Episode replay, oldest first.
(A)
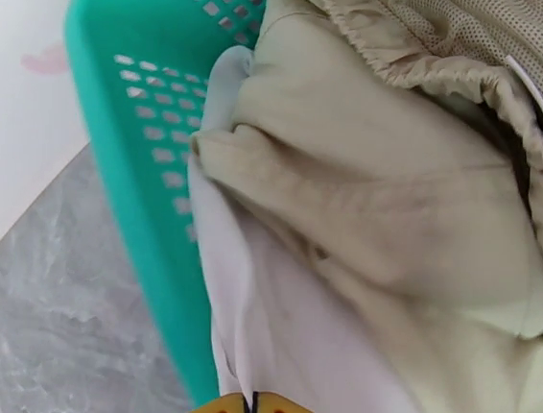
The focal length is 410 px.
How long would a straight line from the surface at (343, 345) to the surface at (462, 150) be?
6.4 cm
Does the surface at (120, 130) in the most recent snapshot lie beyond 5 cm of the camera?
yes
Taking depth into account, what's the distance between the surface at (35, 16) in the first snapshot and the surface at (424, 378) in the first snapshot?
24.7 cm
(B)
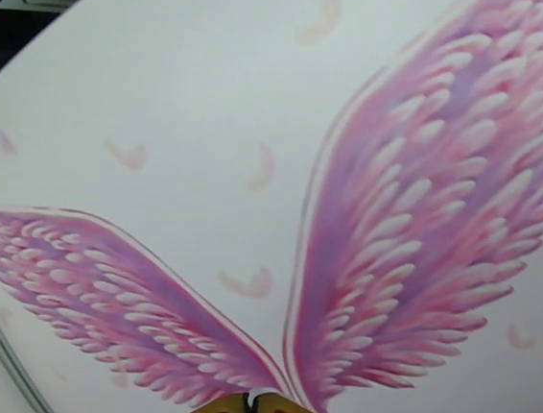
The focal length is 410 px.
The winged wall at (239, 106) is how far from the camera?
41.9 cm
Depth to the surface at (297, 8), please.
37.2 cm
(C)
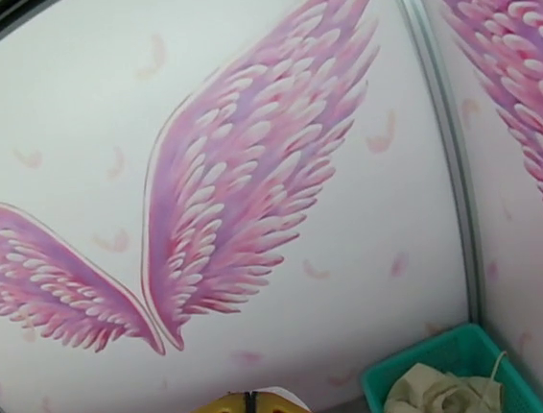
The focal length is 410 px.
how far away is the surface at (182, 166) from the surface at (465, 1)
48.8 cm
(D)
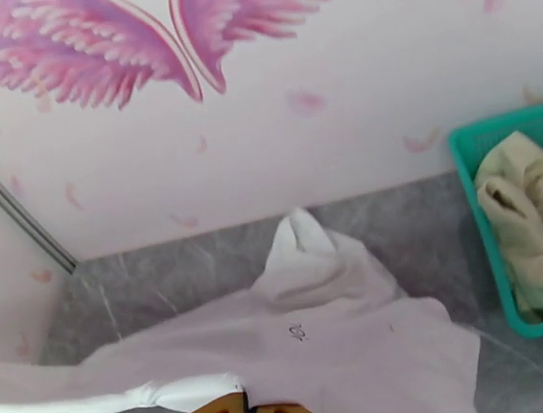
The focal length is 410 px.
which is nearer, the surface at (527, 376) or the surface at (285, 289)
the surface at (527, 376)
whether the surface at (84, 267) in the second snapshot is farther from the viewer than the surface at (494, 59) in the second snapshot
yes
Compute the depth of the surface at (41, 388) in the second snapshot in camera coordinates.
69.5 cm
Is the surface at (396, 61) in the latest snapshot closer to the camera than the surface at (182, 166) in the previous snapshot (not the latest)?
yes
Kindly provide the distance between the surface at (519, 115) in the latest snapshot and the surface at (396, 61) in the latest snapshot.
21.6 cm
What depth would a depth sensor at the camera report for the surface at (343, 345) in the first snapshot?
11.0 cm
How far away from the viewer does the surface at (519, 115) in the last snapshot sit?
52.4 cm
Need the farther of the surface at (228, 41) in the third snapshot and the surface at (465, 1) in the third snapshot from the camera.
the surface at (228, 41) in the third snapshot
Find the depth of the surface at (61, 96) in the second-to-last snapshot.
57.4 cm
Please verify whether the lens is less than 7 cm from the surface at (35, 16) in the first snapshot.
no
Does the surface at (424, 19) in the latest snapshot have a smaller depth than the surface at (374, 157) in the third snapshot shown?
yes
